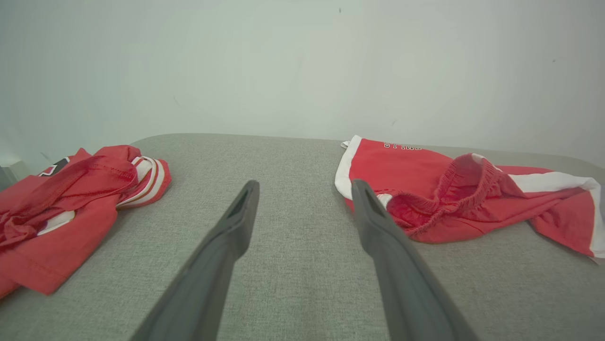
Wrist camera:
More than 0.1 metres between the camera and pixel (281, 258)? Yes.
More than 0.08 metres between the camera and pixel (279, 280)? Yes.
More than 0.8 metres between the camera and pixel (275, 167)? No.
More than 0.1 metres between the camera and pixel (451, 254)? Yes.
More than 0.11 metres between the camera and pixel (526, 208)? Yes.
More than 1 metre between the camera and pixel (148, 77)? No.
